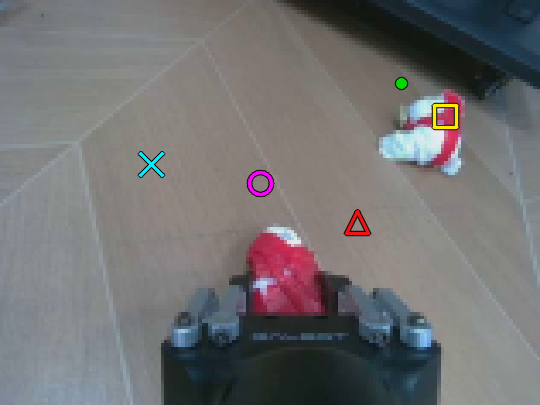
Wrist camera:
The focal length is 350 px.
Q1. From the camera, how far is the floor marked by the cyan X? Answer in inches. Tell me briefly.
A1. Looks like 10.6 inches.

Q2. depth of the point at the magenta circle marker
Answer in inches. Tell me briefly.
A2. It's roughly 11.5 inches from the lens.

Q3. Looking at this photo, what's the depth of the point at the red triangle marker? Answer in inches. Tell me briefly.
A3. Its depth is about 11.7 inches.

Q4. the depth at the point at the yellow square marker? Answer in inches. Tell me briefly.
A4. 14.0 inches or so.

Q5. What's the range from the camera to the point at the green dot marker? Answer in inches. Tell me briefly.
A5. I'd say 18.6 inches.

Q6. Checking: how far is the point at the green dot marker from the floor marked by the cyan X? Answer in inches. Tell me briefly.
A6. Roughly 14.4 inches.

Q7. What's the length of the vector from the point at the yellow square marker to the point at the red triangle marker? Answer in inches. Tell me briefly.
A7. Around 6.4 inches, point to point.

